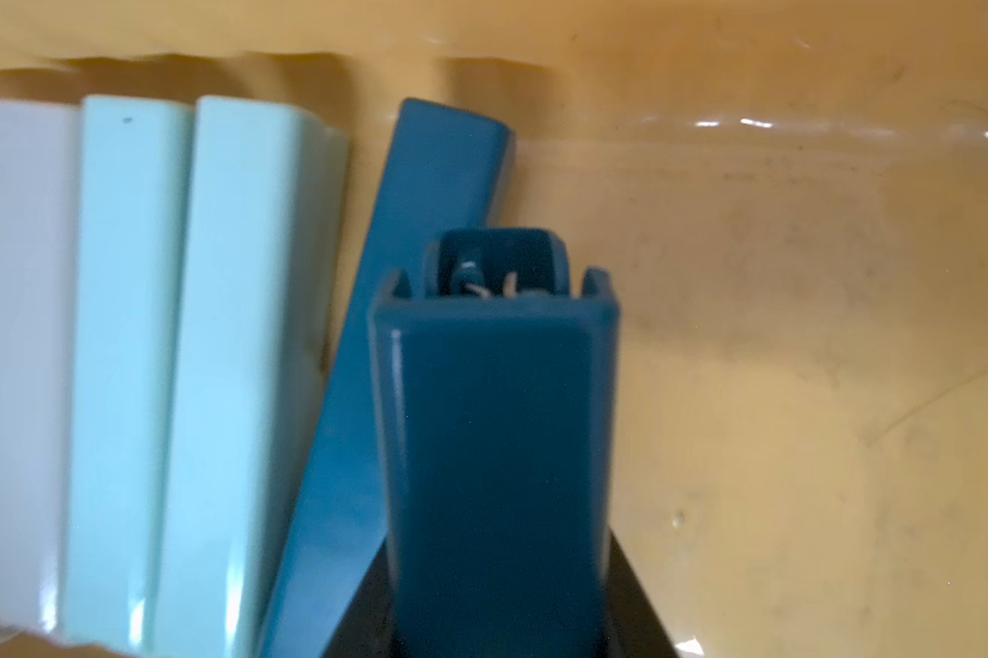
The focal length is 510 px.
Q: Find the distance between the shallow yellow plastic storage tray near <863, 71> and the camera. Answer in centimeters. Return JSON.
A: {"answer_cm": 11.4}
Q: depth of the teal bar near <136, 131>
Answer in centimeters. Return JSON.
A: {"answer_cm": 12.3}
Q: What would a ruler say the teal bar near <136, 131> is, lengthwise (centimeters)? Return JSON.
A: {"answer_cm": 13.0}
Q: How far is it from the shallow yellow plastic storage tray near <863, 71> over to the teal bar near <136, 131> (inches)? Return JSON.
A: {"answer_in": 6.7}
